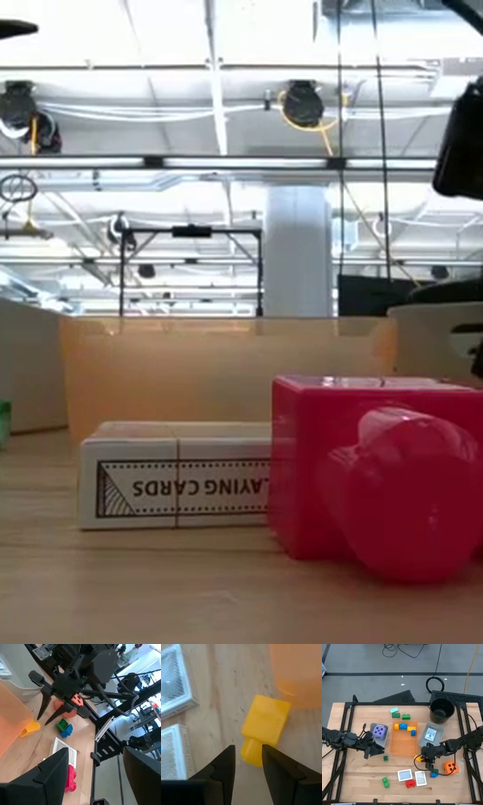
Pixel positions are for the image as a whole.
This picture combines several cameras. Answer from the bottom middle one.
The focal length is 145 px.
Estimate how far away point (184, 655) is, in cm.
19.0
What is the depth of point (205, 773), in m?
0.063
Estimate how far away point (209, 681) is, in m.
0.181
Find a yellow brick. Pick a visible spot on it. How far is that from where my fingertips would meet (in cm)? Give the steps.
Where the fingertips would meet: pixel (247, 749), depth ≈ 10.9 cm
Yellow brick: pixel (264, 727), depth ≈ 11.7 cm
Ahead = object depth - fingertip depth = 11.7 - 10.9 = 0.8 cm
Right of the fingertips ≈ 1.4 cm
Down from the fingertips ≈ -1.6 cm
Straight-line distance = √(ahead² + right² + down²) = √(0.8² + 1.4² + (-1.6)²) = 2.3 cm
